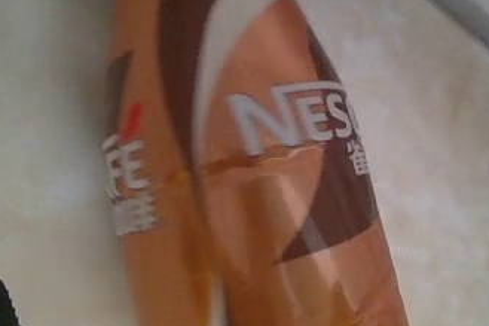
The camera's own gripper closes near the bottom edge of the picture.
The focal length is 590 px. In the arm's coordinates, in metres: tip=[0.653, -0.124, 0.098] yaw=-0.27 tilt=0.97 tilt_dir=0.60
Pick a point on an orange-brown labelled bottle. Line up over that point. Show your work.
Orange-brown labelled bottle: at (271, 314)
Where the gripper would land: (216, 298)
Gap right in the image ≈ 0.007 m
Gap up in the image ≈ -0.002 m
Image right, in the arm's axes = (cos(yaw), sin(yaw)) = (cos(-0.27), sin(-0.27)) = (0.964, -0.267)
Image up, in the arm's axes = (-sin(yaw), cos(yaw)) = (0.267, 0.964)
Move = gap right × image right + gap up × image up = 0.007 × (0.964, -0.267) + (-0.002) × (0.267, 0.964) = (0.006, -0.004) m
Target = tip + move = (0.653, -0.124) + (0.006, -0.004) = (0.659, -0.128) m
Distance to move = √(0.006² + (-0.004)²) = 0.007 m
Already lined up (within 0.02 m)? 0.007 < 0.02, so yes
